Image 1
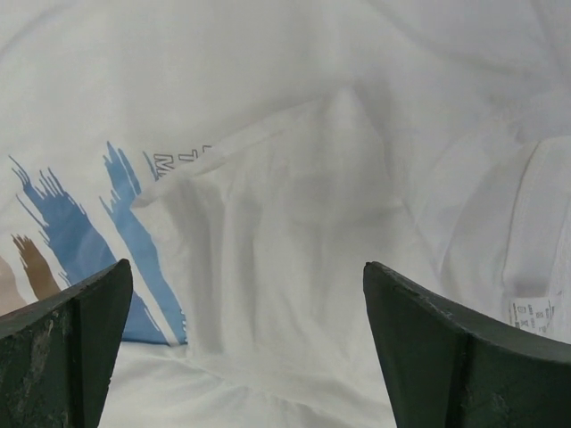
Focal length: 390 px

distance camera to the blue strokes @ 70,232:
25.8 centimeters.
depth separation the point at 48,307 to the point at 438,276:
11.9 centimeters.
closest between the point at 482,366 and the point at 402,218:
The point at 482,366.
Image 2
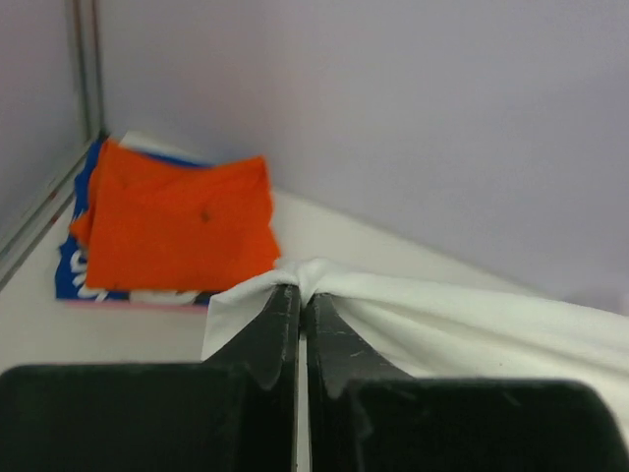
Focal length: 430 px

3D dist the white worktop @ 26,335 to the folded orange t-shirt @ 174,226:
20.4 centimeters.
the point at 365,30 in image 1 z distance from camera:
20.2 centimeters.
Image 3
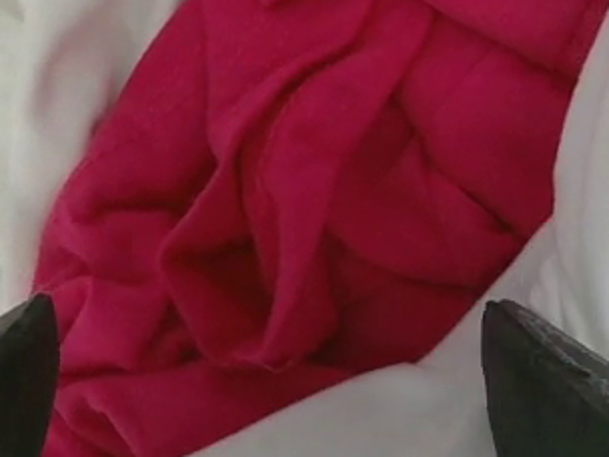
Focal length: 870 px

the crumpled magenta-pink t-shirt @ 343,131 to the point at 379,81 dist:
1.2 centimeters.
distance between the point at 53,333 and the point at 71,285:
3.2 centimeters.
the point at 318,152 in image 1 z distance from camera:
21.5 centimeters.
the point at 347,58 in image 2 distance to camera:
53.7 centimeters.
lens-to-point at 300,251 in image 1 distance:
22.6 centimeters.
